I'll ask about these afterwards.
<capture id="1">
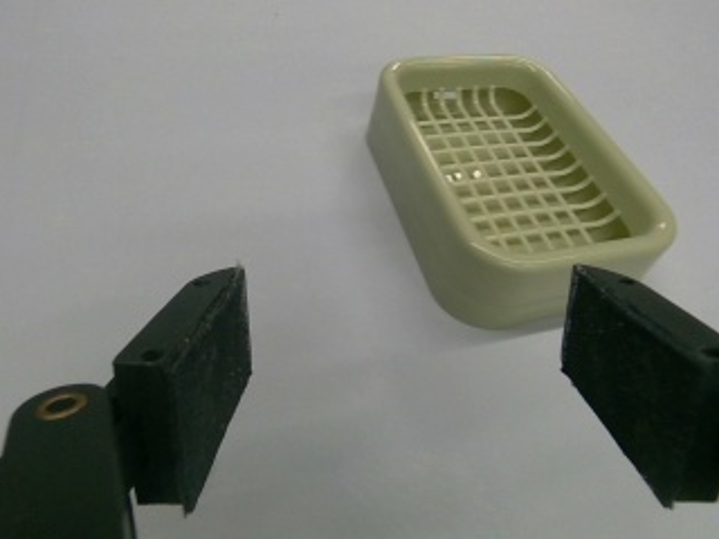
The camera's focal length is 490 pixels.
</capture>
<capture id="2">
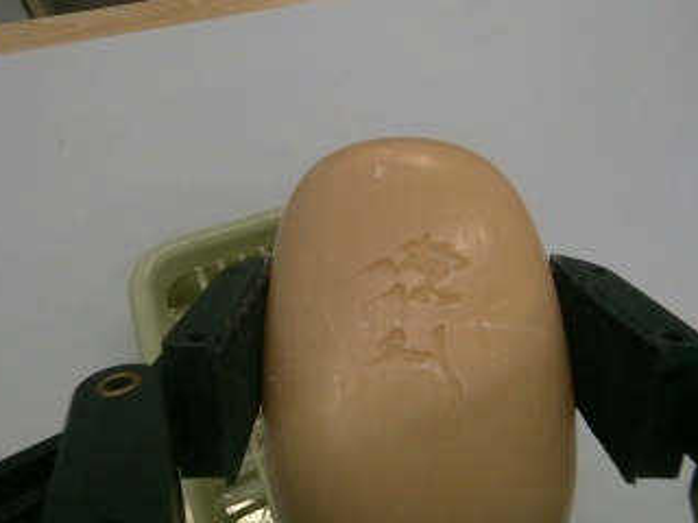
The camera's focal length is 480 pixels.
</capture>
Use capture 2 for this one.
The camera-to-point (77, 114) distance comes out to twenty-six centimetres.
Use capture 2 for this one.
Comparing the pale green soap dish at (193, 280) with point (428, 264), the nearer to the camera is point (428, 264).
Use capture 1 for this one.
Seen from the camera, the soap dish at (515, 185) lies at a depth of twenty centimetres.
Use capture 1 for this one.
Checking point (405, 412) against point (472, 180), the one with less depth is point (405, 412).
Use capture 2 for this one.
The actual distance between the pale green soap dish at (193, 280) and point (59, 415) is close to seven centimetres.
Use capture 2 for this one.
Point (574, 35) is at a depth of thirty-two centimetres.
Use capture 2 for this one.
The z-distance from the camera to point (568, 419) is eight centimetres.
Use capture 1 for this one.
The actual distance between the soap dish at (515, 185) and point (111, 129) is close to eighteen centimetres.
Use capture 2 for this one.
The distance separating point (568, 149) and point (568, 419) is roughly twenty-two centimetres.
